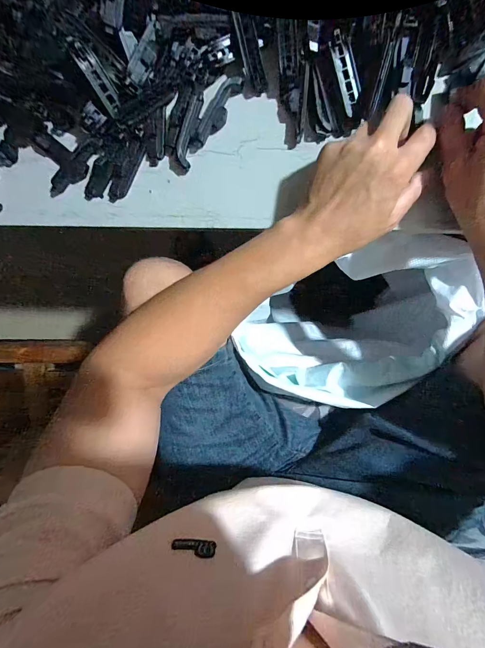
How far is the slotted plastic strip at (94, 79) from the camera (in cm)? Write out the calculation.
Edges: (71, 38), (118, 110)
True size ≈ 8.0 cm
Size in the image = √((118 - 71)² + (110 - 38)²) = 86 px
Focal length ≈ 310 px
Depth = focal length × true size / size in the image = 310 × 8.0 / 86 = 28.8 cm
